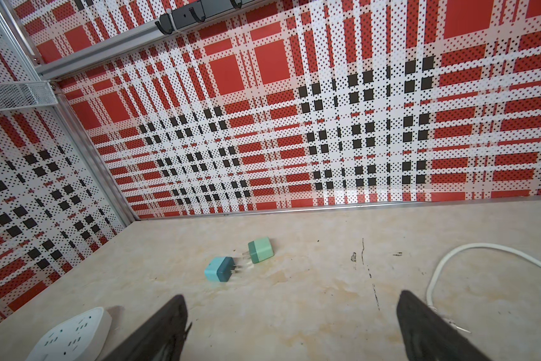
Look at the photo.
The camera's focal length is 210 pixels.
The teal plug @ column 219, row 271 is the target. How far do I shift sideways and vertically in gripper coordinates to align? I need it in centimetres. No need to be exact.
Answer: It's 13 cm left and 23 cm down.
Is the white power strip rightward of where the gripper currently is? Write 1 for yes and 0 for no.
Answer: 0
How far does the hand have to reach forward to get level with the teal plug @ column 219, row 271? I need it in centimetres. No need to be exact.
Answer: 23 cm more.
